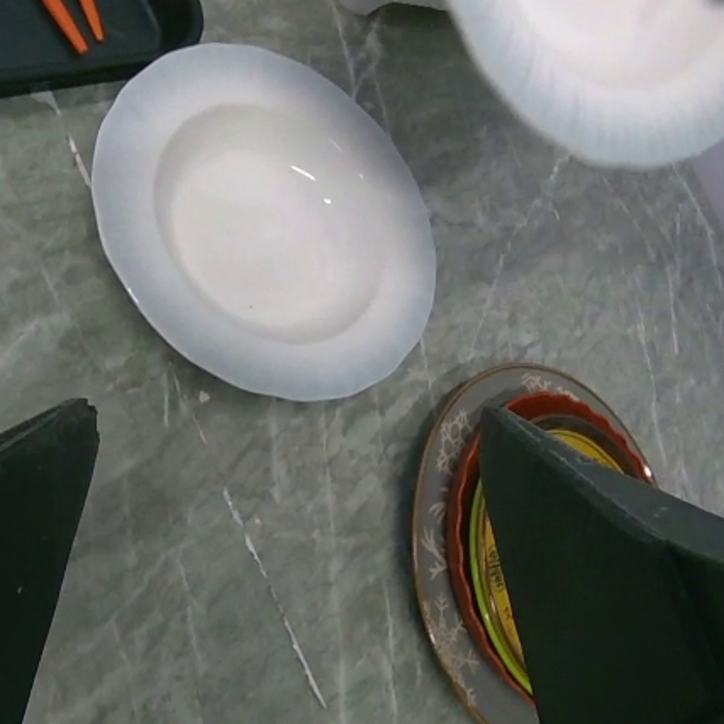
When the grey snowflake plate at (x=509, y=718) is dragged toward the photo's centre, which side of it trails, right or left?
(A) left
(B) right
(B)
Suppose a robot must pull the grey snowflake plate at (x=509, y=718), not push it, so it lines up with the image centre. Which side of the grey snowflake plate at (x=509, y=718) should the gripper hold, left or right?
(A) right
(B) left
(B)
